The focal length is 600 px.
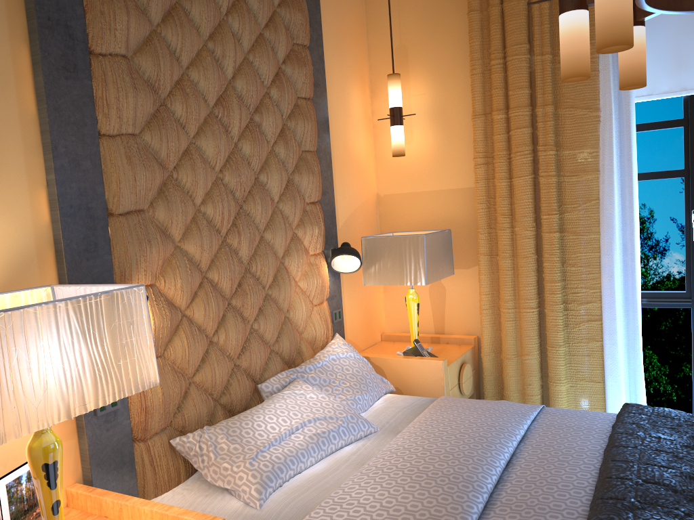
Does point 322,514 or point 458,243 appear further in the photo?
point 458,243

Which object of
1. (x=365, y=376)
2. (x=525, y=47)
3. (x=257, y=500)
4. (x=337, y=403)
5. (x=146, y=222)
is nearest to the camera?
(x=257, y=500)

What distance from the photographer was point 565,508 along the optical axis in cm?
200

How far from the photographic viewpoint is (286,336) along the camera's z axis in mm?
3159

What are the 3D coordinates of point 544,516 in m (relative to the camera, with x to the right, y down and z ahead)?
(0.65, 0.80, 1.97)

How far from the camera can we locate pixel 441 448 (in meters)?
2.41

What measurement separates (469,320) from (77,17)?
2949 millimetres

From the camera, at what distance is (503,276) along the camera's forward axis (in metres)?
3.74

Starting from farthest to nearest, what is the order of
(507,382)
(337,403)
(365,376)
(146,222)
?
(507,382) > (365,376) > (337,403) > (146,222)

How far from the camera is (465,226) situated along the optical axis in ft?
13.3

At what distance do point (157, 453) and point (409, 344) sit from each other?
218 centimetres

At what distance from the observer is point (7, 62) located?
1958 millimetres

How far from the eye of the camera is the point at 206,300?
2.63 meters

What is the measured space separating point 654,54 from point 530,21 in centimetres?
77

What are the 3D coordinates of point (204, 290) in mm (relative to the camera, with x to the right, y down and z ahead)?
(-624, 80, 2629)

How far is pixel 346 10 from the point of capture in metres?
3.98

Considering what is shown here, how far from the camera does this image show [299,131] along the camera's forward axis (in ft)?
10.8

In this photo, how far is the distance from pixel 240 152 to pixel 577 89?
198 centimetres

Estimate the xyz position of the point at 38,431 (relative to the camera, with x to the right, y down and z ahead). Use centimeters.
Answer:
(-83, 43, 162)

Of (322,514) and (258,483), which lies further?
(258,483)

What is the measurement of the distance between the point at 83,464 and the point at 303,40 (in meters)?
2.43

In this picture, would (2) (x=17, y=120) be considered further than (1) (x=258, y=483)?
No

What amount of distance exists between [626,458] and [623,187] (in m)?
1.82
